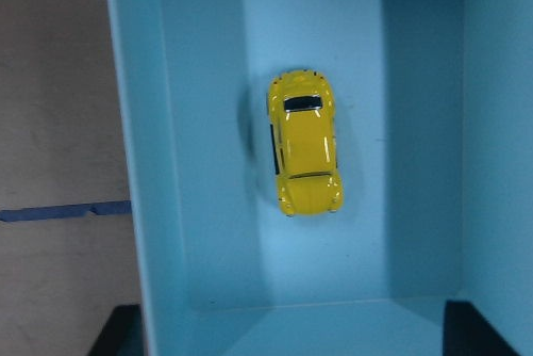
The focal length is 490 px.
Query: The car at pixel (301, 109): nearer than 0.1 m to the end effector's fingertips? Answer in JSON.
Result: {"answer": false}
